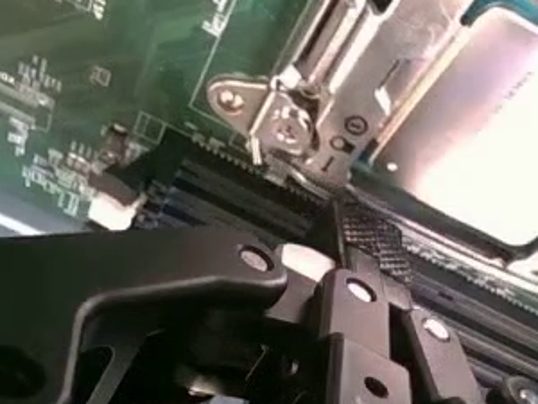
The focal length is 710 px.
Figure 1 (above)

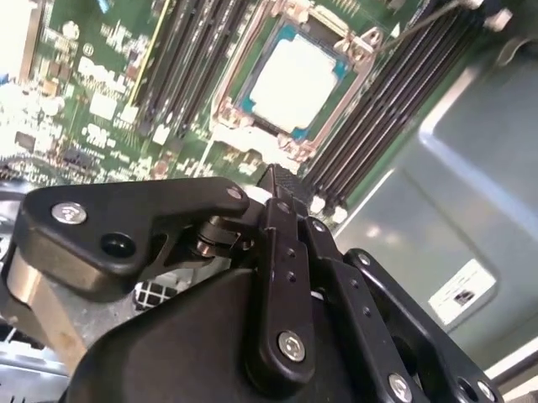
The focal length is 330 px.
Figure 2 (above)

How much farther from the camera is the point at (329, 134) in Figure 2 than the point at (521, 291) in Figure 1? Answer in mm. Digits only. 62
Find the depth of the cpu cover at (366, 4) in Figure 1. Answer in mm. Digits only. 115
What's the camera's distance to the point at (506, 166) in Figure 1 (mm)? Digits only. 129
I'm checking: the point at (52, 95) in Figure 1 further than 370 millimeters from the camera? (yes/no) No
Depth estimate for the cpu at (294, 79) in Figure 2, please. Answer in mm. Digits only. 195
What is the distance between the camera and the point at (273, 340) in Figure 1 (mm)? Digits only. 111
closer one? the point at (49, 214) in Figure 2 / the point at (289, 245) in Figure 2 point at (49, 214) in Figure 2
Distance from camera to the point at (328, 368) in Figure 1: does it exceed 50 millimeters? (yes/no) Yes
